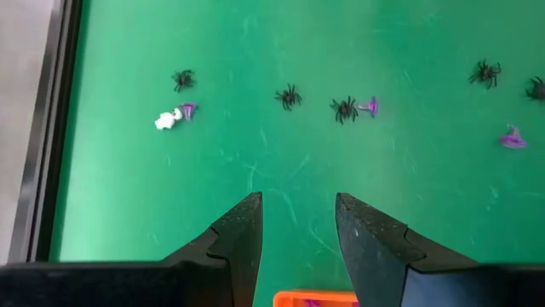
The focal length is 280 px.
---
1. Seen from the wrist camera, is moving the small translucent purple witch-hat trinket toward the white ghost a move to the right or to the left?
Left
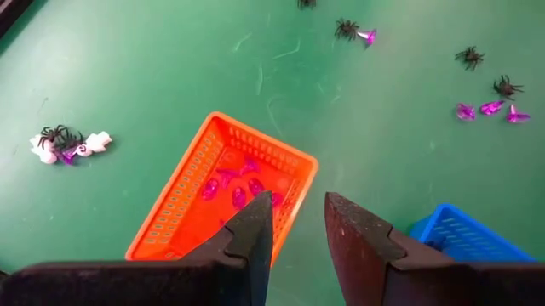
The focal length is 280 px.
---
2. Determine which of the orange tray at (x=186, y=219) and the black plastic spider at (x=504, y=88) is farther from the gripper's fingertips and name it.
The black plastic spider
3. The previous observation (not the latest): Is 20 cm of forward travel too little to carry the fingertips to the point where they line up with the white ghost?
Yes
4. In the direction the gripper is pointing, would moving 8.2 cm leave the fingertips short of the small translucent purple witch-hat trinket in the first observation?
Yes
